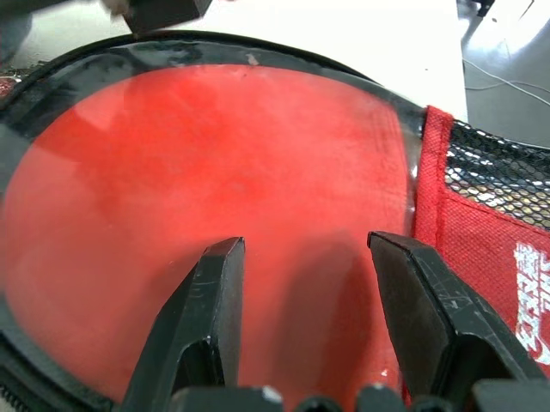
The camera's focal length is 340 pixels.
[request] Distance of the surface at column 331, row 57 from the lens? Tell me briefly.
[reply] Around 20.5 centimetres.
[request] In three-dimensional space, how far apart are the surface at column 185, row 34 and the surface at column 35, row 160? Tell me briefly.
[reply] roughly 8.9 centimetres
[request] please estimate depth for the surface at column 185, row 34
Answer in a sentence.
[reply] That's 16.2 centimetres.
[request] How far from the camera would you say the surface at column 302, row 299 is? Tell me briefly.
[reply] Close to 10.6 centimetres.
